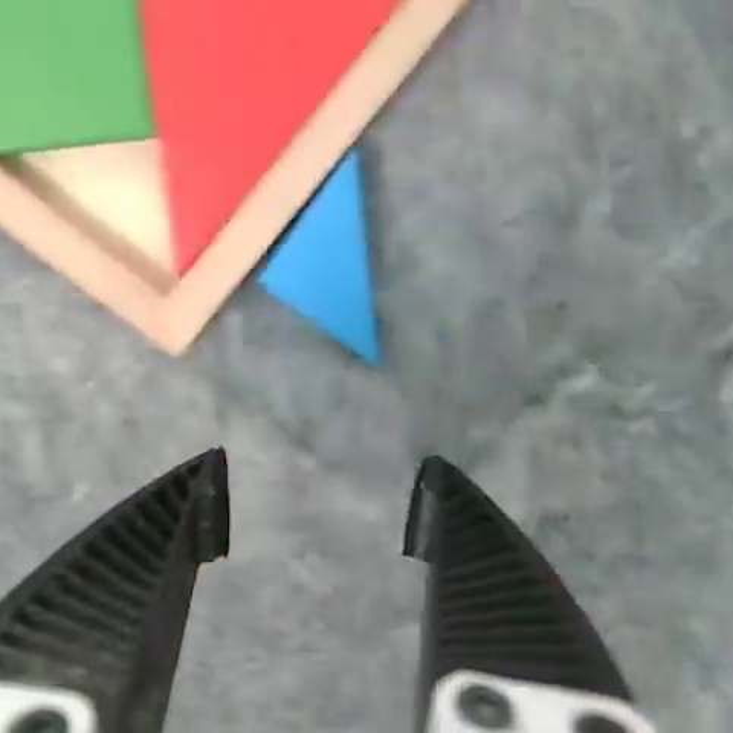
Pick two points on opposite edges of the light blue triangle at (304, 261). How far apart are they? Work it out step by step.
Physical span ≈ 2.3 cm
Opposite edges: (264, 266), (368, 255)
Span in the image = sqrt((368 - 264)^2 + (266 - 255)^2) = 105 px
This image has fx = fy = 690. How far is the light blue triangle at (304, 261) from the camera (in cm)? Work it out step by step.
Depth = focal length * physical span / span in the image = 690 * 2.3 / 105 = 15.1 cm
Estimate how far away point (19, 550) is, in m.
0.176
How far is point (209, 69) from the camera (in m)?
0.141
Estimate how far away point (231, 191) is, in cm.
14.7
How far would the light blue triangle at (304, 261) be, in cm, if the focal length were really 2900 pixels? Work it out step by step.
Depth = focal length * physical span / span in the image = 2900 * 2.3 / 105 = 63.5 cm
